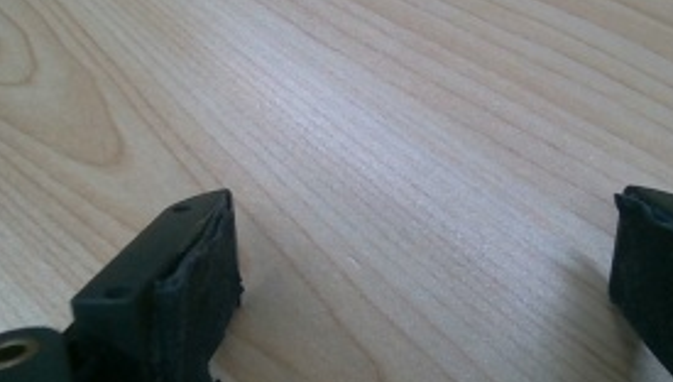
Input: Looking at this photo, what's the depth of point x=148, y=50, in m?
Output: 0.139 meters
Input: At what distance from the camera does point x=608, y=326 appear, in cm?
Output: 9.6 centimeters
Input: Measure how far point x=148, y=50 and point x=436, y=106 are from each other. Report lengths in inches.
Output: 2.9 inches
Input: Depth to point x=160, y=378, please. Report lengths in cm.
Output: 6.5 centimeters
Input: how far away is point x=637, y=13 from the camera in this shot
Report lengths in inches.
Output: 5.3 inches
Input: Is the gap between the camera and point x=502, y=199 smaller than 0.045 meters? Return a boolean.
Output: False
